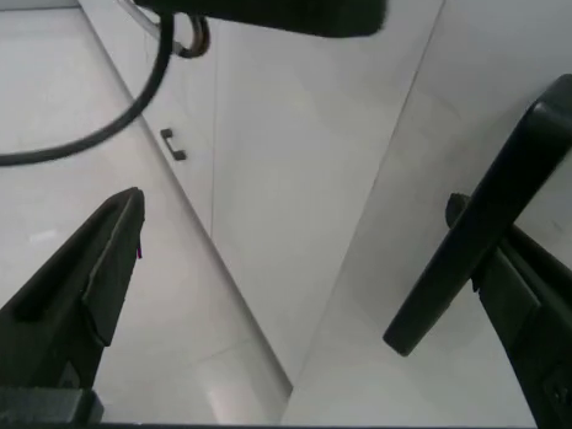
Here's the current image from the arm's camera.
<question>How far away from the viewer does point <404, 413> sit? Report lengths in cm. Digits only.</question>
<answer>35.5</answer>
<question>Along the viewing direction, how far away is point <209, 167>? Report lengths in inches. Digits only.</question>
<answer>28.4</answer>
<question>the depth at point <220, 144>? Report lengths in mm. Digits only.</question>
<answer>644</answer>
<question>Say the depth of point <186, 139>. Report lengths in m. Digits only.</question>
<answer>0.826</answer>
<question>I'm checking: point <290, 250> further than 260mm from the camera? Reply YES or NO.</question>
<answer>YES.</answer>
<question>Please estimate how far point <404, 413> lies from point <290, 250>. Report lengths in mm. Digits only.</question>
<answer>208</answer>
